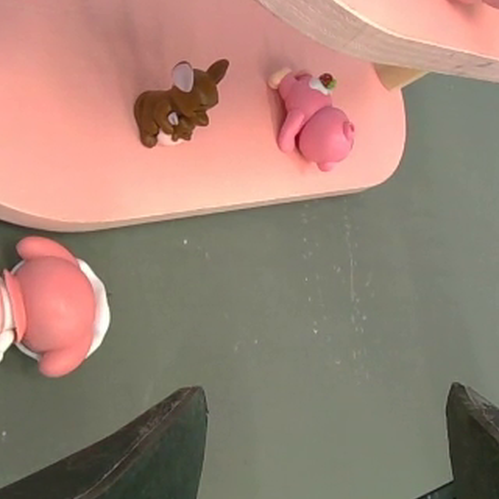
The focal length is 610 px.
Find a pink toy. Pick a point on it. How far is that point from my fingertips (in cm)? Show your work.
Where the fingertips would meet: pixel (323, 401), depth ≈ 14.9 cm
Pink toy: pixel (47, 306), depth ≈ 24.5 cm
Forward = object depth − fingertip depth = 24.5 − 14.9 = 9.6 cm
Right of the fingertips ≈ -11.1 cm
Down from the fingertips ≈ -2.6 cm
Straight-line distance = √(forward² + right² + down²) = √(9.6² + (-11.1)² + (-2.6)²) = 14.9 cm
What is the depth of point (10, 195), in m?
0.25
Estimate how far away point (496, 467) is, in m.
0.10
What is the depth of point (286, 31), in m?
0.40
